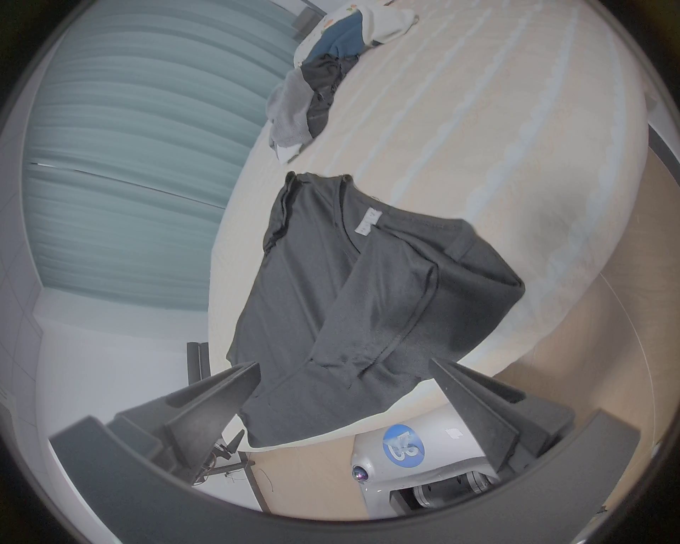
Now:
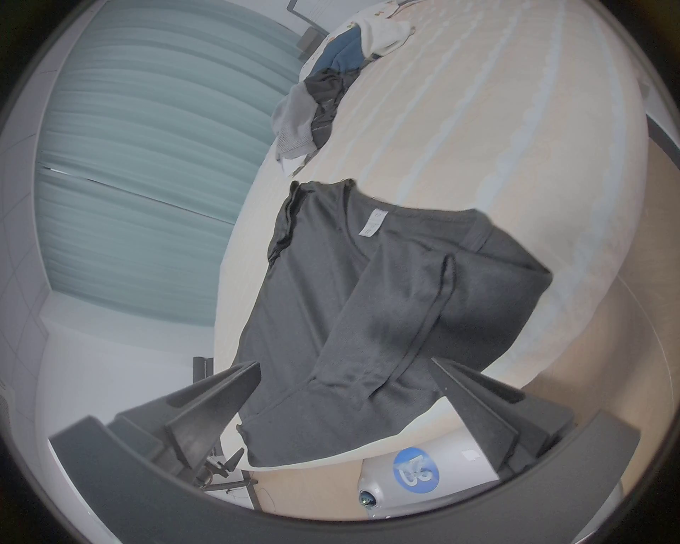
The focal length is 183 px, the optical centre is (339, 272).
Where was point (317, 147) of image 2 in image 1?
[312, 136]
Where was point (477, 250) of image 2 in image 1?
[459, 258]
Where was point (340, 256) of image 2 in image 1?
[336, 250]
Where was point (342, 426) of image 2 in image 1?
[338, 405]
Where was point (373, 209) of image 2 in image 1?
[368, 208]
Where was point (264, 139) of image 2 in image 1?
[257, 121]
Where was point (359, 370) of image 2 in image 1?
[353, 356]
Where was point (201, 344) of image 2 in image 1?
[194, 329]
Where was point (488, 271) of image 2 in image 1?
[468, 277]
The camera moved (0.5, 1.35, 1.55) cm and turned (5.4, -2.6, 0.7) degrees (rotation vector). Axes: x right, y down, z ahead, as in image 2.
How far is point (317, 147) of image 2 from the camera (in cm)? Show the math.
Match in image 1: (312, 136)
Lens distortion: too large to triangulate
Estimated depth ≈ 35.4 cm
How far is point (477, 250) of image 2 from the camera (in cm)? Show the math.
Match in image 1: (459, 258)
Lens distortion: too large to triangulate
Estimated depth ≈ 10.3 cm
